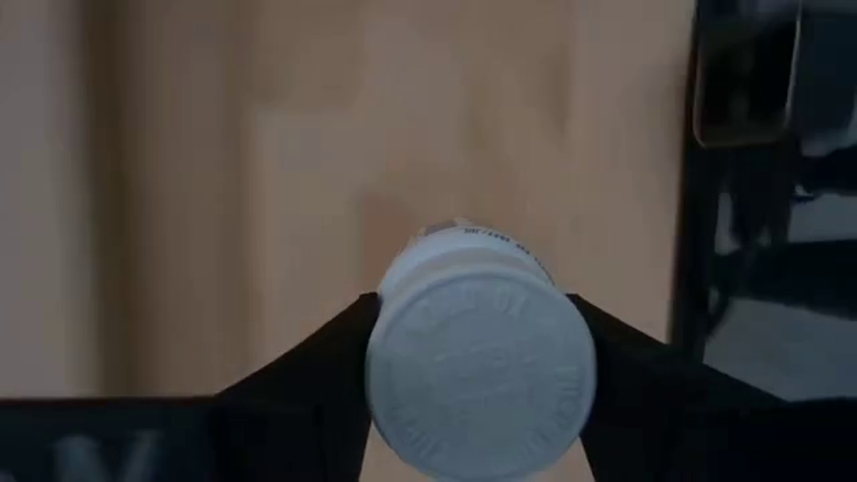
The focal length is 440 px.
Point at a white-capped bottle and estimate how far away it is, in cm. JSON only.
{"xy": [482, 370], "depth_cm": 8.2}
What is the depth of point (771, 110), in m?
0.16
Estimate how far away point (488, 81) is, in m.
0.19
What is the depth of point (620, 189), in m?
0.20
